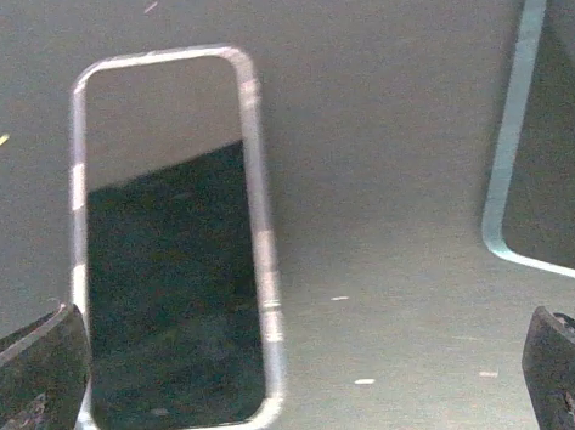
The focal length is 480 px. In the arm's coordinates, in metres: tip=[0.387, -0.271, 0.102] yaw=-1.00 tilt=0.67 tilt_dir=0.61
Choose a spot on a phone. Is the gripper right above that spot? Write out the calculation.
Phone: pixel (175, 294)
Where the gripper would land: (315, 311)
Error right in the picture ≈ -0.056 m
Error up in the picture ≈ 0.006 m
Picture right, in the arm's axes = (cos(yaw), sin(yaw)) = (cos(-1.00), sin(-1.00)) = (0.540, -0.841)
Picture up, in the arm's axes = (-sin(yaw), cos(yaw)) = (0.841, 0.540)
Move = error right × picture right + error up × picture up = -0.056 × (0.540, -0.841) + 0.006 × (0.841, 0.540) = (-0.025, 0.050) m
Target = tip + move = (0.387, -0.271) + (-0.025, 0.050) = (0.362, -0.221) m
Length of the move = √((-0.025)² + 0.050²) = 0.056 m
Lined up (within 0.02 m)? 0.056 ≥ 0.02, so no
